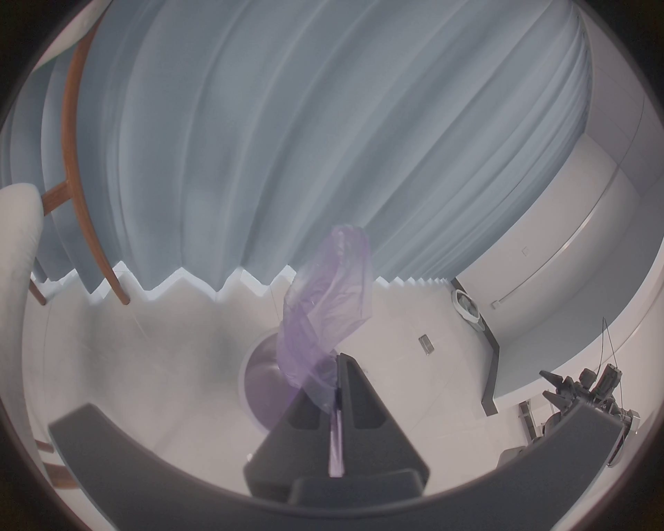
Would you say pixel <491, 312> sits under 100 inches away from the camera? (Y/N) Y
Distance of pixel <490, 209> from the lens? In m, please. 0.920 metres
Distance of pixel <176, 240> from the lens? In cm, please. 39.9 centimetres
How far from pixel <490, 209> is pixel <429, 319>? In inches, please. 34.5 inches
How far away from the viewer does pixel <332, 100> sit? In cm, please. 27.6 centimetres
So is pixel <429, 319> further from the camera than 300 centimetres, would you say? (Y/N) N
